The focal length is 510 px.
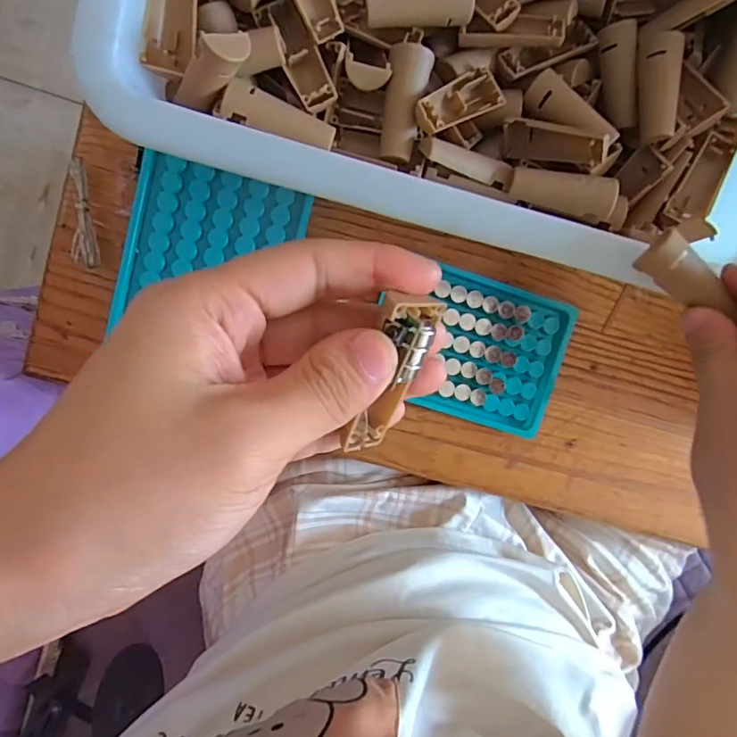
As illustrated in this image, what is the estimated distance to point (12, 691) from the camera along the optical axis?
38.7cm

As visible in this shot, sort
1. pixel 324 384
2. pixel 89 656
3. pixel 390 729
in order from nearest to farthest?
pixel 324 384 → pixel 390 729 → pixel 89 656

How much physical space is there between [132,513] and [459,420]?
281mm

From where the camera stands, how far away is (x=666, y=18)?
0.247 m

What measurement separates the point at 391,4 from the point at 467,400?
22.8cm

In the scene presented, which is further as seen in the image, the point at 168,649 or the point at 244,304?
the point at 168,649

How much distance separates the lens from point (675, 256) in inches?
8.46

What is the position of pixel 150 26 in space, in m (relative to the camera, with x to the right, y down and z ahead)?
(-0.090, -0.141, 0.212)

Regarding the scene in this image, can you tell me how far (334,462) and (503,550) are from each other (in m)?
0.139

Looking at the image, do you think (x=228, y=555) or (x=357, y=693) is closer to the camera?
(x=357, y=693)

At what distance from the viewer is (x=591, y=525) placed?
40.6 centimetres

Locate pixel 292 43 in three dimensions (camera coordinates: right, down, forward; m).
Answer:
(-0.035, -0.150, 0.238)

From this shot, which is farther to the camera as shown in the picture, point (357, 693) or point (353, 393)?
point (357, 693)

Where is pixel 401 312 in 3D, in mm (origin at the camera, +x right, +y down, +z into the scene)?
(8, -15, 134)

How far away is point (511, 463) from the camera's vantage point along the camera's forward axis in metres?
0.365

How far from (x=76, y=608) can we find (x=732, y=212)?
31.0 cm

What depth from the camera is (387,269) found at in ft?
0.447

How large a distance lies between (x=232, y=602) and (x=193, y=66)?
335mm

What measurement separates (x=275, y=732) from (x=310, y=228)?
0.269 meters

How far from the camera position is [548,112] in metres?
0.259

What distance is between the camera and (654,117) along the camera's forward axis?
0.250 meters

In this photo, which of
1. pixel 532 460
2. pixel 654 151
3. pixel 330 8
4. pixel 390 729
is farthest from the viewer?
pixel 532 460

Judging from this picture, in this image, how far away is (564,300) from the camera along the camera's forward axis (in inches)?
13.87
